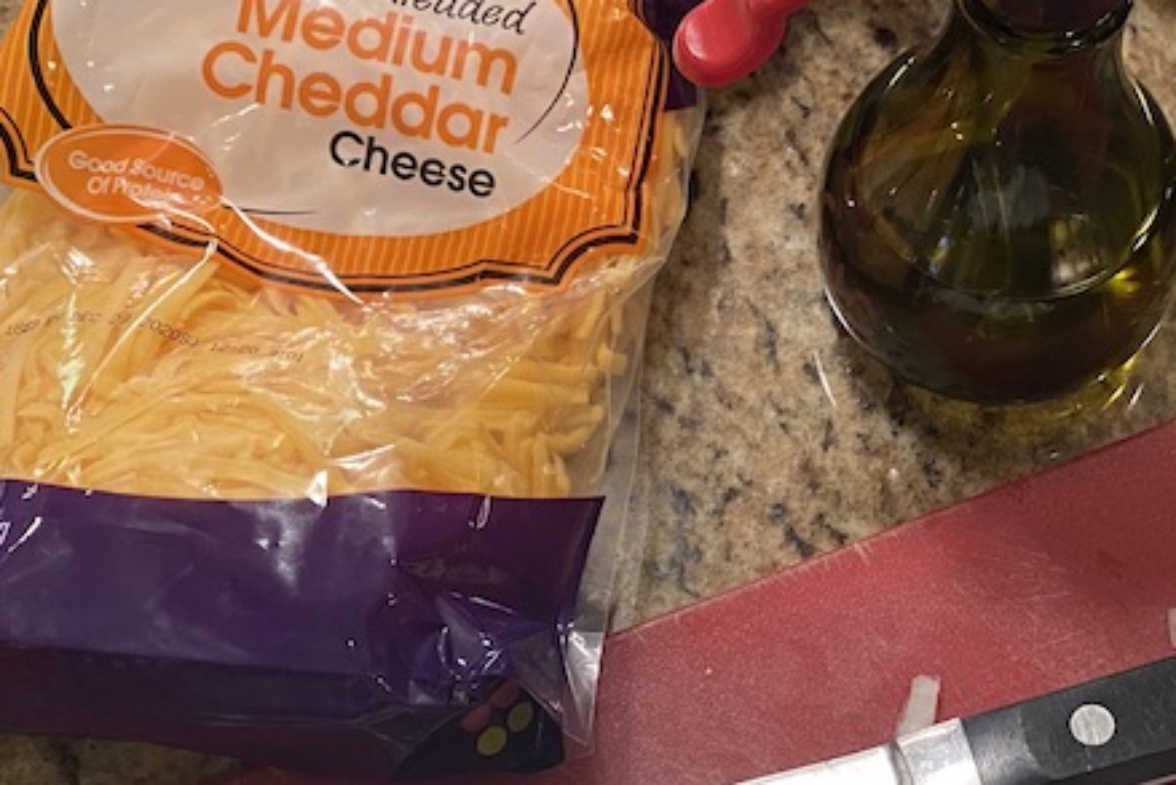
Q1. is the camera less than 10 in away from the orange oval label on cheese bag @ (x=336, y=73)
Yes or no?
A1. No.

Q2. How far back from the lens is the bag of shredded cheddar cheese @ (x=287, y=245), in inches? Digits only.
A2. 22.9

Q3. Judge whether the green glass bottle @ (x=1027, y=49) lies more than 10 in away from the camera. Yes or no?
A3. Yes.

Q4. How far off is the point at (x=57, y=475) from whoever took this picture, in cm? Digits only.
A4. 55.3

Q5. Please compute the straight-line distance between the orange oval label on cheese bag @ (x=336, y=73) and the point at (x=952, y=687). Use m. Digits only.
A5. 0.179

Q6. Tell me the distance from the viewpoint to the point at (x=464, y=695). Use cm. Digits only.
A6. 55.1

